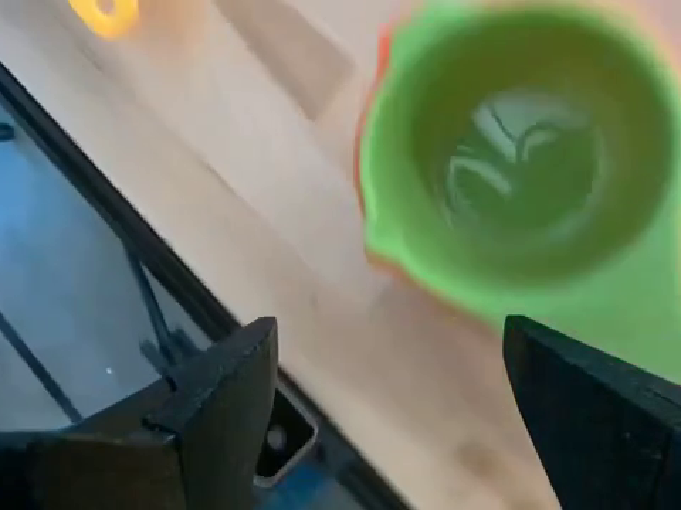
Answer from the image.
In camera coordinates, the spot at pixel (x=449, y=156) has a depth of 15.9 cm.
For the spot at pixel (x=118, y=57) versus the spot at pixel (x=535, y=148), the deeper object is the spot at pixel (x=118, y=57).
Of the spot at pixel (x=251, y=431) and the spot at pixel (x=644, y=182), the camera is farther from the spot at pixel (x=644, y=182).
